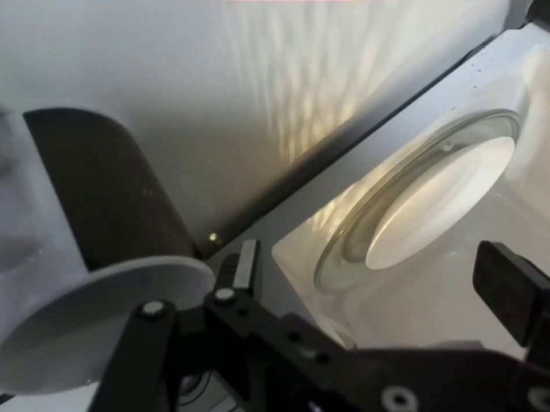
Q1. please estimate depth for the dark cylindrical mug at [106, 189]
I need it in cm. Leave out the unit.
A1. 16.4

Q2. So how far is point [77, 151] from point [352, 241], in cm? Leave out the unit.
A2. 26.3

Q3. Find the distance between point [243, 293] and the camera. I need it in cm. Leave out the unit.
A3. 11.4

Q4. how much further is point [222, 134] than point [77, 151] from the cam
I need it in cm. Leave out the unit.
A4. 8.4

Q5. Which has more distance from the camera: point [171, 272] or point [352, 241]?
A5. point [352, 241]

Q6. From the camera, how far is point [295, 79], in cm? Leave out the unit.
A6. 25.5

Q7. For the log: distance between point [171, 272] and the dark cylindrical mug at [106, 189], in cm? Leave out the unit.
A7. 4.4

